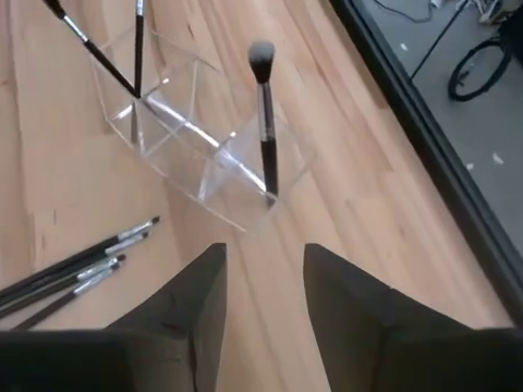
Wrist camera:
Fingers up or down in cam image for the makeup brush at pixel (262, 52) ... up
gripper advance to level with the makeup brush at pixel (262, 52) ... 15.7 centimeters
